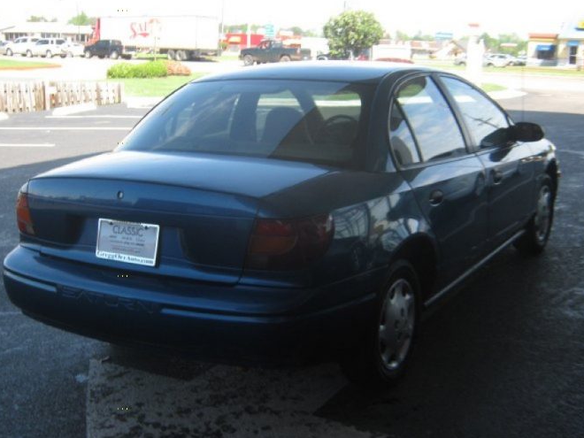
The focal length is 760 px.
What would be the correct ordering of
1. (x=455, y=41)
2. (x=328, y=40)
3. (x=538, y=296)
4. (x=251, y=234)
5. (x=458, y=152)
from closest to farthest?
1. (x=251, y=234)
2. (x=458, y=152)
3. (x=538, y=296)
4. (x=455, y=41)
5. (x=328, y=40)

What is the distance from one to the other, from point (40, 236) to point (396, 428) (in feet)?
6.15

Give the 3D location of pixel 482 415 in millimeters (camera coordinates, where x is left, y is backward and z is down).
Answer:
(-887, -3536, 913)

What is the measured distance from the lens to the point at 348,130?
3799 millimetres

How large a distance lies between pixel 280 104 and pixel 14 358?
1.98 metres

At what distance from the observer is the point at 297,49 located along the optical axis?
53.3 metres

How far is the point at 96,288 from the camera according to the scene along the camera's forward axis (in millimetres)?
3301

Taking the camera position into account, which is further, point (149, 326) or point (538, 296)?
point (538, 296)

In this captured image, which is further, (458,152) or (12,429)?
(458,152)

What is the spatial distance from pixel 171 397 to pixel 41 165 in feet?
24.9

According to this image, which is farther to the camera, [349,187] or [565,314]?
[565,314]

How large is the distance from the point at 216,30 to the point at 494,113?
2283 inches

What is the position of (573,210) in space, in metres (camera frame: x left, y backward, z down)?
(-3.06, -8.28, -0.10)

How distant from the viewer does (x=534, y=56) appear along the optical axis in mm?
64903

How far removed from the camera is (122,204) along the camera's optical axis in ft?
10.7

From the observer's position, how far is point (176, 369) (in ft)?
13.3

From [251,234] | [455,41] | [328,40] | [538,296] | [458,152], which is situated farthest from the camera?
[328,40]

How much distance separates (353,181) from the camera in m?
3.44

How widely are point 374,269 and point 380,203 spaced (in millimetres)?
311

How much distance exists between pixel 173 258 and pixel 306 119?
3.66 feet

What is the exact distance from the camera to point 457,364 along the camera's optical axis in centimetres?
415

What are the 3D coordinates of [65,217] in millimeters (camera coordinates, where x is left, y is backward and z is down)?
(1023, -3463, -8)

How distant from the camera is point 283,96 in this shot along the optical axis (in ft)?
13.6
